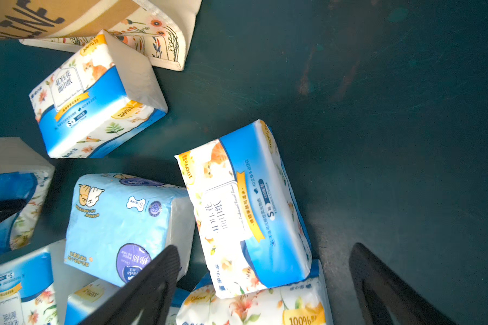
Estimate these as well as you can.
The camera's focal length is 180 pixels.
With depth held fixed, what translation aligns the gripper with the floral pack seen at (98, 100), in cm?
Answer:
18.0 cm to the left and 4.7 cm up, then it's aligned.
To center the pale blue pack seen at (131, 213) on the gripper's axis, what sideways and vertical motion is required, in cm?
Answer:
In the gripper frame, pointing the fingers straight at the pale blue pack seen at (131, 213) calls for a shift of 13.9 cm to the left and 5.2 cm down.
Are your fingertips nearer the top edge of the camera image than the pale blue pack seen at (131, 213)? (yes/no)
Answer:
No.
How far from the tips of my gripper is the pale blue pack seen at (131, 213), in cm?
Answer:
About 17.0 cm straight-line.
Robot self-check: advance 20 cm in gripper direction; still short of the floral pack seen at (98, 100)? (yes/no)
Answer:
no
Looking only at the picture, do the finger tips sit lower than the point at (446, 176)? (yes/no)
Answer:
Yes.
